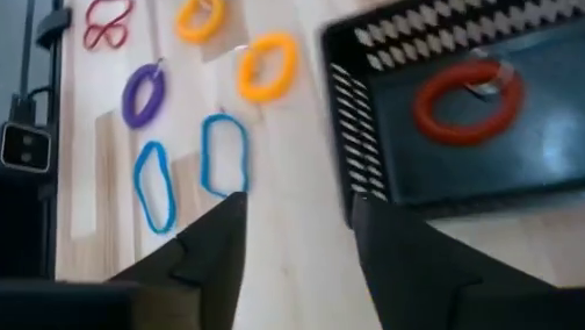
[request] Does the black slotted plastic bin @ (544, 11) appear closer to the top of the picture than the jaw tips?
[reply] yes
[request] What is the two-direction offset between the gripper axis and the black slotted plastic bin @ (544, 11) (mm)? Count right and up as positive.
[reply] (+132, +52)
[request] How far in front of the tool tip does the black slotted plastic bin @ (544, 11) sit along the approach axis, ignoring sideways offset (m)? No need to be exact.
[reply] 0.11
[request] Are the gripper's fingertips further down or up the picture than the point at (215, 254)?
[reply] up
